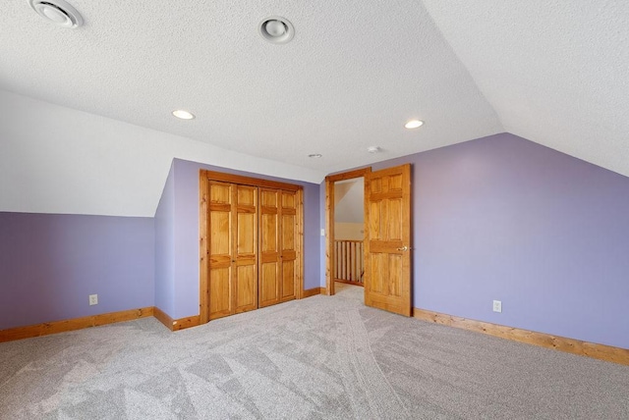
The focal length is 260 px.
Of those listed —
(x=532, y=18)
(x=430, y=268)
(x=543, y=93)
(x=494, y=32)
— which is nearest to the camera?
(x=532, y=18)

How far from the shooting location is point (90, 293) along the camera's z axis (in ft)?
10.3

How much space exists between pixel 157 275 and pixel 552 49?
4.32 metres

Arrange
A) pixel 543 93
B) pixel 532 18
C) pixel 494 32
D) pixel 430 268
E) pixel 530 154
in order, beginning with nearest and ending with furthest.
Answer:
pixel 532 18 < pixel 494 32 < pixel 543 93 < pixel 530 154 < pixel 430 268

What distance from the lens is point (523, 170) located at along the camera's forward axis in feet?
8.95

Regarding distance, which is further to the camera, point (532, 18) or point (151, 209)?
point (151, 209)

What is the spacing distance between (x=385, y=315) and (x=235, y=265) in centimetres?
221

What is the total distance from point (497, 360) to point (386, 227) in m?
1.91

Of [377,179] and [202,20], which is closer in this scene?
[202,20]

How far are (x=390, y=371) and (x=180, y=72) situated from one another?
2770 mm

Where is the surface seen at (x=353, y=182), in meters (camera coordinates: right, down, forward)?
(0.90, -0.65, 5.93)

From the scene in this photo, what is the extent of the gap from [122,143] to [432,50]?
300cm

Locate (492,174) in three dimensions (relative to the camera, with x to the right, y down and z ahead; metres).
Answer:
(2.04, -0.41, 2.92)

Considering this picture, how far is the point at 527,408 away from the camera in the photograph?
169 cm

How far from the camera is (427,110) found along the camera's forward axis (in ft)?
7.43

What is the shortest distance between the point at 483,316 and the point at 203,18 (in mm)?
3689

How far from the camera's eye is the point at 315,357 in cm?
233

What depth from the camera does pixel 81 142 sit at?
2533 millimetres

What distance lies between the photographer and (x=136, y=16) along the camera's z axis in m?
1.27

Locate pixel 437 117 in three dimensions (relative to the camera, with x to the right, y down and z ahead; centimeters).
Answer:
(116, -88, 241)

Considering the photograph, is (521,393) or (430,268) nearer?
(521,393)

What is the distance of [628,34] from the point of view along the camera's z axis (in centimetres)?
85

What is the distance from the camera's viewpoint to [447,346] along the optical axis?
2.56 m
